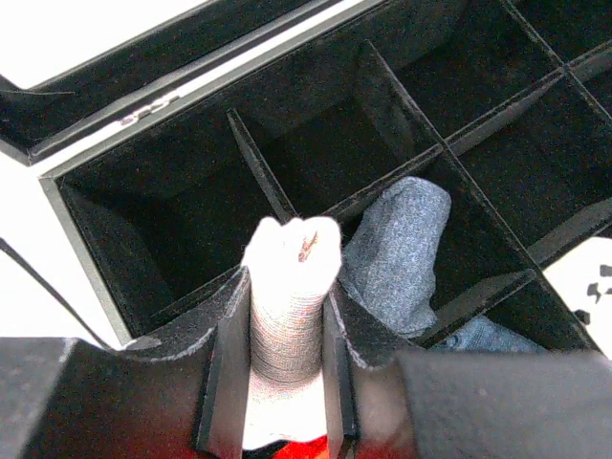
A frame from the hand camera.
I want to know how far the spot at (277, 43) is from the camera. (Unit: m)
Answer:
approximately 0.182 metres
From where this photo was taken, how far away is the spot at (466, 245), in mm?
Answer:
approximately 220 millimetres
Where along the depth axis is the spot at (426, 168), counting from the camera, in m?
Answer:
approximately 0.201 metres
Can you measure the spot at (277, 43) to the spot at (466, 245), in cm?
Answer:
approximately 15.2 centimetres
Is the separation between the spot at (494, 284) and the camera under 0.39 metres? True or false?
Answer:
true
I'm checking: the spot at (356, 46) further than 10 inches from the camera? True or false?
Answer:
false
